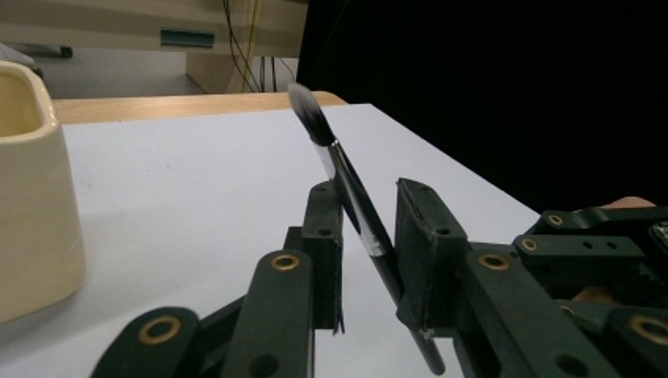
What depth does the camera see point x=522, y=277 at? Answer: It's about 0.066m away.
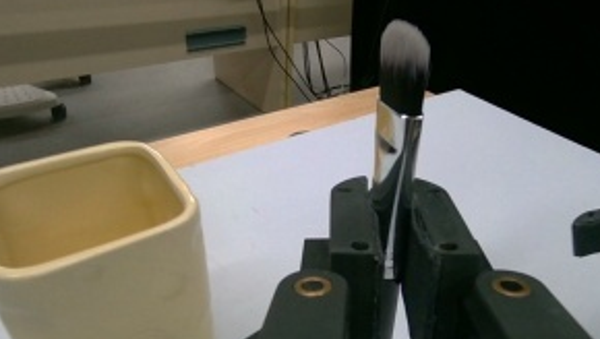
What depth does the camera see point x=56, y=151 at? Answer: It's about 1.596m away.
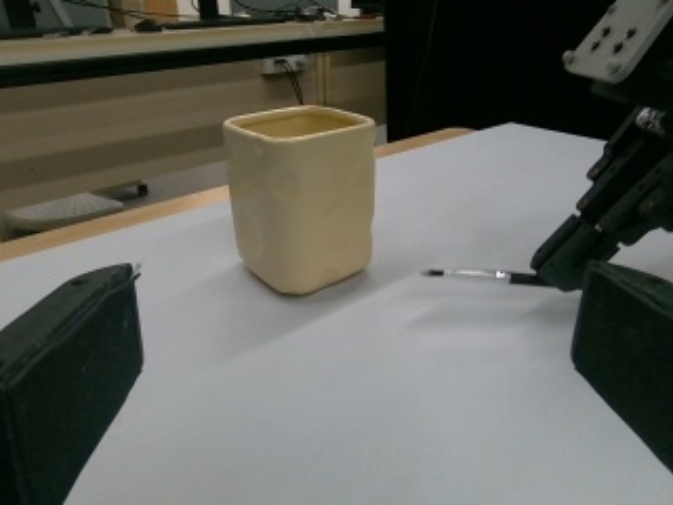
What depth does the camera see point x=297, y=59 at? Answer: It's about 1.592m away.
